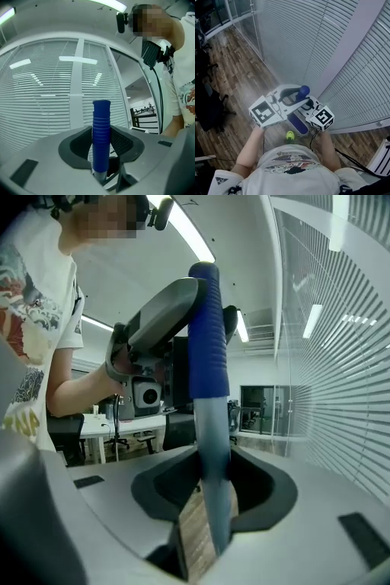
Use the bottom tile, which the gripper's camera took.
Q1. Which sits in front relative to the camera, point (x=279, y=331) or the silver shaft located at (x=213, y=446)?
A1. The silver shaft located at (x=213, y=446), by the look of it.

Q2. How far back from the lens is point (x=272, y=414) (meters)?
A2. 3.49 m from the camera.

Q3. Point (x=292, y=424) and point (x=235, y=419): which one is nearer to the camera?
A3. Point (x=292, y=424) is the nearer one.

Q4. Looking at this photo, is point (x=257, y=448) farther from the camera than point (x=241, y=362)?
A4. no

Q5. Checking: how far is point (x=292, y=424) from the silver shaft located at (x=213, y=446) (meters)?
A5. About 1.35 m.

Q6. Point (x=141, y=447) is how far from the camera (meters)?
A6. Estimated at 2.56 m.

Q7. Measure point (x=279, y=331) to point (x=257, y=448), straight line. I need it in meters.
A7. Around 2.86 m, point to point.

